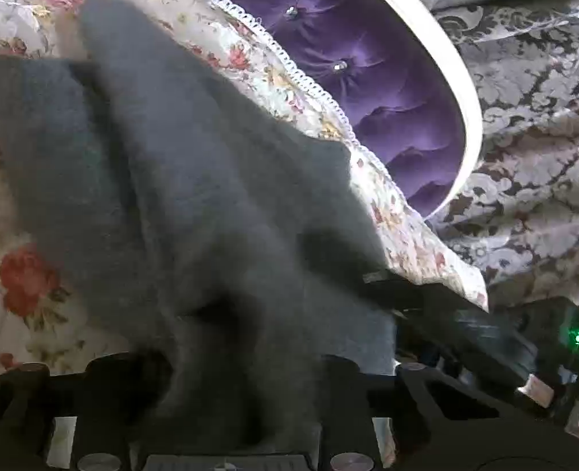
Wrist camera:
For the spot at pixel (x=19, y=339) and the spot at pixel (x=123, y=86), which is farther from the camera?
A) the spot at pixel (x=123, y=86)
B) the spot at pixel (x=19, y=339)
A) the spot at pixel (x=123, y=86)
Would the spot at pixel (x=497, y=414) be farther from the viewpoint than the spot at pixel (x=345, y=119)?
A) No
B) Yes
A) No
Using depth, how far is the spot at pixel (x=482, y=235) from the spot at pixel (x=19, y=339)?
A) 291 millimetres
B) 894 millimetres
C) 510 millimetres
B) 894 millimetres
Depth to the spot at pixel (x=482, y=235), please.
A) 568 millimetres
B) 850 millimetres
C) 380 millimetres
D) 254 millimetres
B) 850 millimetres
